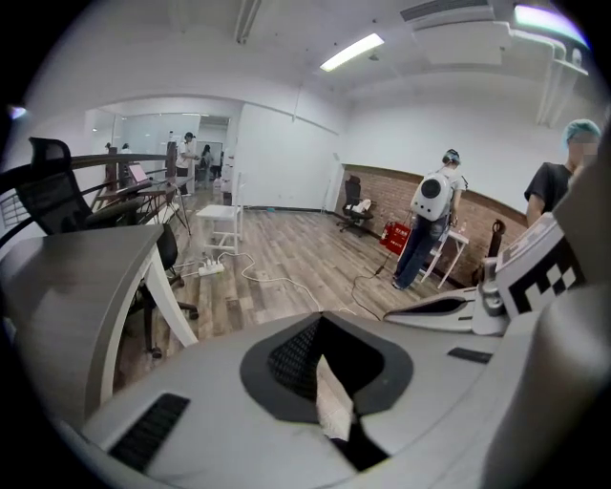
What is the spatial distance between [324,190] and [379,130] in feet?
6.26

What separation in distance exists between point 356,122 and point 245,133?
254.1cm

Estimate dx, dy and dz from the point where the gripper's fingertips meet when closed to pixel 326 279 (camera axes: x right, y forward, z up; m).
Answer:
(0.091, 1.305, -0.343)

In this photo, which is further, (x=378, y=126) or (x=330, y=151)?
(x=330, y=151)

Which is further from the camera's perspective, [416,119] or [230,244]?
[416,119]

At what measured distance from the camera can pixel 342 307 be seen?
1.12m

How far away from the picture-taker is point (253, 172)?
8.446ft

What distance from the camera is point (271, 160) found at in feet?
8.68

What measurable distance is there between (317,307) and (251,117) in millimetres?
3175

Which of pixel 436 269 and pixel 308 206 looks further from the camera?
pixel 308 206

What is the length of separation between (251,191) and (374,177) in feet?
8.56

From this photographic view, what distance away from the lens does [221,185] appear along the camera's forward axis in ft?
10.14

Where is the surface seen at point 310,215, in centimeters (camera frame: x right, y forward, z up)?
(-15.1, 340.3, 59.0)

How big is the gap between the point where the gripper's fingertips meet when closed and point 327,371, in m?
0.85

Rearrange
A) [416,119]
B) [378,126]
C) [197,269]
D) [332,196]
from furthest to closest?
[332,196]
[378,126]
[416,119]
[197,269]

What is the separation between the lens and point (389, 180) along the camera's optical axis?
260.2cm

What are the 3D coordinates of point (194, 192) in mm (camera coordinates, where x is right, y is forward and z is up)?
(-3433, 3209, 1332)

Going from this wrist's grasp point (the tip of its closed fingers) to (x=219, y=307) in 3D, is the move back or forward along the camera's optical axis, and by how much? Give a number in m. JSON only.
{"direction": "forward", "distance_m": 0.727}

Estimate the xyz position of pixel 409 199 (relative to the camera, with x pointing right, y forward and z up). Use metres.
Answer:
(1.669, 2.318, 0.744)

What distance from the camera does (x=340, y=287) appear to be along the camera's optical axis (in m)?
1.33

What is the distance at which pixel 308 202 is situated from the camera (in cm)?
355.3

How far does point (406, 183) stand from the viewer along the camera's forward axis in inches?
91.62

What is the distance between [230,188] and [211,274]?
263.6 centimetres

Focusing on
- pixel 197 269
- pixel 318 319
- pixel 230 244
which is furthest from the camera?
pixel 230 244

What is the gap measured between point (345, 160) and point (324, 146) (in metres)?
0.64

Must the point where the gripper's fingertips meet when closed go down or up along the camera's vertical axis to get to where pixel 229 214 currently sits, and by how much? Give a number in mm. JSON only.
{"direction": "up", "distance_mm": 309}

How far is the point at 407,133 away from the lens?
80.40 inches
